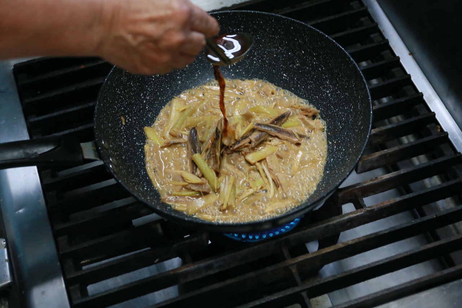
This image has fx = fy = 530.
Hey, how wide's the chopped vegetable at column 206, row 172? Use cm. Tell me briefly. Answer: About 1.1 cm, judging by the image.
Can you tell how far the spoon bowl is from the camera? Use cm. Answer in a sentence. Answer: I'd estimate 61.5 cm.
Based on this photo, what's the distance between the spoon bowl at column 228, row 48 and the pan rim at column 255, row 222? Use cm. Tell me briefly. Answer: Approximately 22.0 cm.
